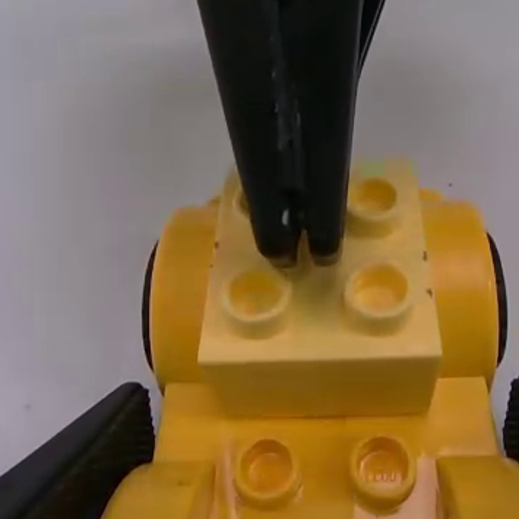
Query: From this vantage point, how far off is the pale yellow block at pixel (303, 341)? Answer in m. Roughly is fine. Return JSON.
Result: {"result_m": 0.07}
